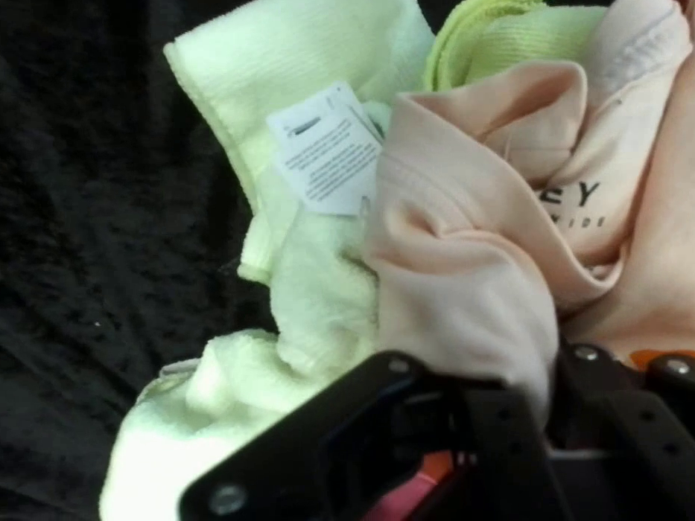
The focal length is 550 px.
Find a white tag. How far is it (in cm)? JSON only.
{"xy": [325, 132], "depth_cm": 19.9}
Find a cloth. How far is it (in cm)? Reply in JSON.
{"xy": [547, 129], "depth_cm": 14.4}
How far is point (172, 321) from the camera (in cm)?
25.4
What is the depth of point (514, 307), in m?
0.13
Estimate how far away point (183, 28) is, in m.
0.22
